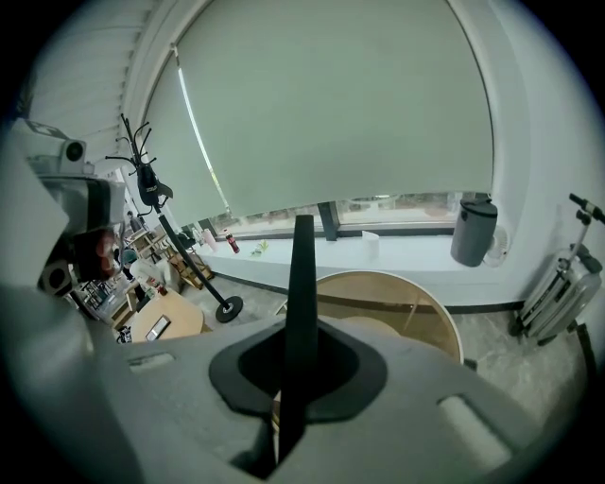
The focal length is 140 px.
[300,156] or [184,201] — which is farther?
[184,201]

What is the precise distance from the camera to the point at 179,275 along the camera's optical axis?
184.2 cm

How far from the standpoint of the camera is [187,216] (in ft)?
5.40

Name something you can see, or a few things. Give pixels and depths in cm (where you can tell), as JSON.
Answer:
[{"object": "round table", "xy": [416, 303], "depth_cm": 44.3}, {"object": "grey bin", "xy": [473, 231]}]

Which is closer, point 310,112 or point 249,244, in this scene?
point 310,112

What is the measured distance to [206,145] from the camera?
2.889ft

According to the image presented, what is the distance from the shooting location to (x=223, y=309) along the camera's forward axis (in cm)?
120.3

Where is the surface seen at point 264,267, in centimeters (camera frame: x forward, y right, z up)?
(106.2, -29.6, -19.3)

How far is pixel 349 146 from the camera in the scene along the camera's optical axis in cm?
58.1

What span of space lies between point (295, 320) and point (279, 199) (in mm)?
912

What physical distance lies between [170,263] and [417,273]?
9.328ft

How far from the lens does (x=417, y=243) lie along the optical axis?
27.26 inches

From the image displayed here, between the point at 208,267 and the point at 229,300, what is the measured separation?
0.75m

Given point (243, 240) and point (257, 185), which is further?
point (243, 240)

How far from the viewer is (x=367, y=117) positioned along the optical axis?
478 mm

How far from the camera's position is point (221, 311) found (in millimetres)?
1192

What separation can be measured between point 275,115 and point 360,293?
1.00 meters

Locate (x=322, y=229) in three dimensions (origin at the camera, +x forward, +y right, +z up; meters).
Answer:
(1.045, 0.147, 0.094)
